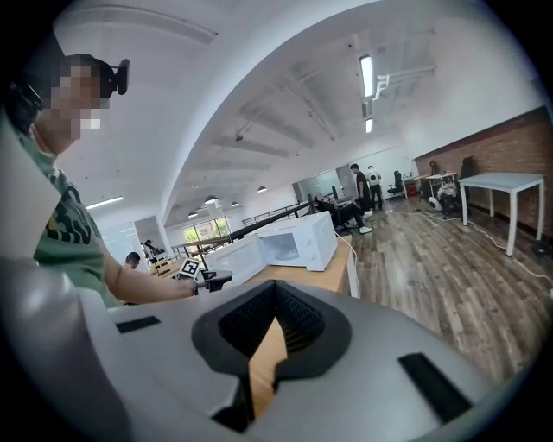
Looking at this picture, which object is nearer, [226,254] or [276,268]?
[226,254]

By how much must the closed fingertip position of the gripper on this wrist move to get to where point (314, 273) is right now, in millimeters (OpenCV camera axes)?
(199, 222, 516)

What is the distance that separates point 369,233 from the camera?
2.52 meters

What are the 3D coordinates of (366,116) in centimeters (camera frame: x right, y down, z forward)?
(240.0, -277.5, 253.7)

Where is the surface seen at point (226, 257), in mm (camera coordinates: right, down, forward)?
(-287, 219, 700)

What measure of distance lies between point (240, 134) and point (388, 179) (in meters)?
5.53

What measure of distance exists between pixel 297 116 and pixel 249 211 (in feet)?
15.14

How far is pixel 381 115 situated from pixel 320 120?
2115 mm

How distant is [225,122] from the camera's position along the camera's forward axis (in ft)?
3.63

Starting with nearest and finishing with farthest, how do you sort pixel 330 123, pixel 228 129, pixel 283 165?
pixel 228 129 < pixel 330 123 < pixel 283 165

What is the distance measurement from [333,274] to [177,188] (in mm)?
2983

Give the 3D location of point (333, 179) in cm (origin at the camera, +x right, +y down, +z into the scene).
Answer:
(287.3, -200.0, 616.9)

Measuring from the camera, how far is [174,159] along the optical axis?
73.76 inches

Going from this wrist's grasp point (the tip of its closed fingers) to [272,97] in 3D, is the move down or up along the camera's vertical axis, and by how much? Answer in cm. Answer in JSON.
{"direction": "up", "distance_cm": 283.1}

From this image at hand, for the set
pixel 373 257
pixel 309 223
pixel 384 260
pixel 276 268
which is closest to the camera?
pixel 309 223

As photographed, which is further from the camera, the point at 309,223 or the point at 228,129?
the point at 228,129

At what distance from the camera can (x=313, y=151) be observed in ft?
19.41

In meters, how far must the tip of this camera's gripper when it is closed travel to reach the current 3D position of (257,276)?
0.76

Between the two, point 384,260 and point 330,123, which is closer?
point 384,260

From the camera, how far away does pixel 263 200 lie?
6.59 metres

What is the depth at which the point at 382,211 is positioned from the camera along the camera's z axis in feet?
11.82

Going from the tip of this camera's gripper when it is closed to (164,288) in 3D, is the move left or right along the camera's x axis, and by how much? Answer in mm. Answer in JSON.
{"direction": "left", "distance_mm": 372}

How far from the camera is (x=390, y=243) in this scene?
1.77 m

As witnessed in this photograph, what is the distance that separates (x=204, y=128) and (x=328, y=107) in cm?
364.7

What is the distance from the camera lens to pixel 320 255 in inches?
23.20

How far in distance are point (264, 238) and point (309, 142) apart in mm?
5922

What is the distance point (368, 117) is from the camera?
8.697 ft
